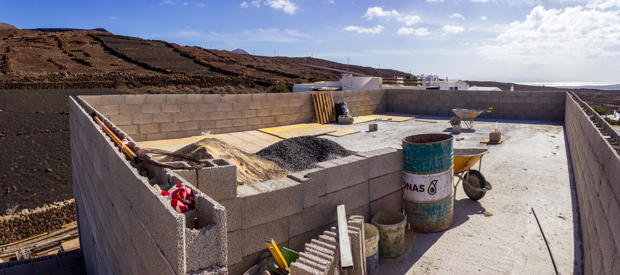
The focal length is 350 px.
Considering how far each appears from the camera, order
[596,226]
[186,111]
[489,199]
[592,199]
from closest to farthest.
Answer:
[596,226] → [592,199] → [489,199] → [186,111]

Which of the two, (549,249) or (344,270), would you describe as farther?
(549,249)

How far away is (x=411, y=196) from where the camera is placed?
4520mm

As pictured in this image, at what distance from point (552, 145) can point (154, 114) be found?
34.9 ft

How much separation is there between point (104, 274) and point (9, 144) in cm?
1449

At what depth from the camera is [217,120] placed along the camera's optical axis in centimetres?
1086

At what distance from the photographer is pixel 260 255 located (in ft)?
11.3

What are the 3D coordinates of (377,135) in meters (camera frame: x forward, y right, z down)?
(11.27, 2.15, -0.07)

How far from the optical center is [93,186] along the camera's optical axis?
464 cm

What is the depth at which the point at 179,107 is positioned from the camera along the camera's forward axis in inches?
394

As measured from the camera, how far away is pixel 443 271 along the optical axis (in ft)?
12.1

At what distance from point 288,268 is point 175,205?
1372 millimetres

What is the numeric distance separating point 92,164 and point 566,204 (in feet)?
22.1

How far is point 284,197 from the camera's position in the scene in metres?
3.53

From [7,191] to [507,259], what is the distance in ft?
49.0

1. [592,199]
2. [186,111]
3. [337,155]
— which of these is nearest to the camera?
[592,199]

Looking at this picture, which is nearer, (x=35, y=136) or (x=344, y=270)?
(x=344, y=270)

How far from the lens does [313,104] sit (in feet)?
45.0

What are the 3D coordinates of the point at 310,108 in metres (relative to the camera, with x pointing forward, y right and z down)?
(13.68, 0.02, -1.12)

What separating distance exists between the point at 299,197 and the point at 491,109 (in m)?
12.0

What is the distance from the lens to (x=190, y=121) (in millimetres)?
10297

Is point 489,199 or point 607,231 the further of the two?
point 489,199

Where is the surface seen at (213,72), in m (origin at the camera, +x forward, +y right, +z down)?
(51.41, -14.19, -9.44)
